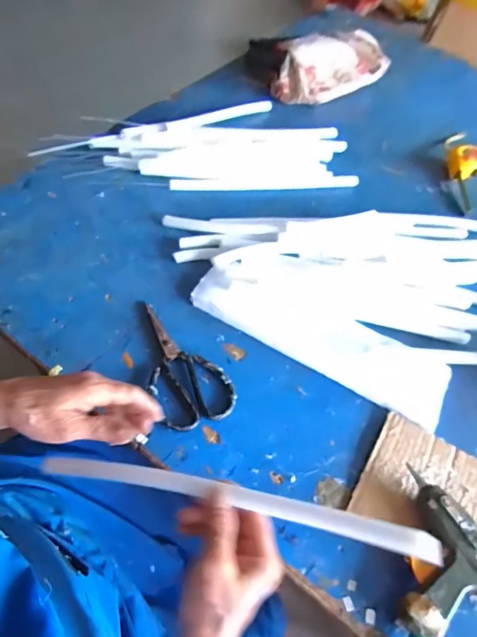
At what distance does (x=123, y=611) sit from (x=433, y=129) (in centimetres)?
97.5

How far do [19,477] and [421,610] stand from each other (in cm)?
43.3

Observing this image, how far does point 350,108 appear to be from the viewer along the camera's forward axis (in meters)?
0.906

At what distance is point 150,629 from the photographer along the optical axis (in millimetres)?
394

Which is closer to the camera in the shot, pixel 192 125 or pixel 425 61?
pixel 192 125

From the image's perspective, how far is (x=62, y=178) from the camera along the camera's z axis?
2.217 ft

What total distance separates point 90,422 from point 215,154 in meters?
0.553

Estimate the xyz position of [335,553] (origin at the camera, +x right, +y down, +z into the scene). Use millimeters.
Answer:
(93, 238, 396)

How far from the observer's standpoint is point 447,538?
40.1 centimetres

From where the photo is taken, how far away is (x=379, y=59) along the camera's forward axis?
96.3cm

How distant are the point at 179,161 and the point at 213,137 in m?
0.073

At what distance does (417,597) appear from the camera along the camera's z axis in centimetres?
36.6

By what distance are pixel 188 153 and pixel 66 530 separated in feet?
1.978

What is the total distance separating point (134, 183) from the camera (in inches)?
27.43

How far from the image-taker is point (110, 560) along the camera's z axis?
416 millimetres

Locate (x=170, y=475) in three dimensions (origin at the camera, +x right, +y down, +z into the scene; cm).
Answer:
(-6.0, 13.6, 32.8)

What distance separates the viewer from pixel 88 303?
53.1cm

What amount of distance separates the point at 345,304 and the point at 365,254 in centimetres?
9.2

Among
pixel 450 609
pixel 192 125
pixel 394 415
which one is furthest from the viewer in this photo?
pixel 192 125

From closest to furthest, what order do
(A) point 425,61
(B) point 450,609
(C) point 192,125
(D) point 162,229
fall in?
1. (B) point 450,609
2. (D) point 162,229
3. (C) point 192,125
4. (A) point 425,61

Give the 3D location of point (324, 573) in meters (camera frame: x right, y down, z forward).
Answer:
(0.082, 0.251, 0.382)

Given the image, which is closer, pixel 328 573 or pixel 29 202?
pixel 328 573

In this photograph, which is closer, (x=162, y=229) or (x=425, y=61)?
(x=162, y=229)
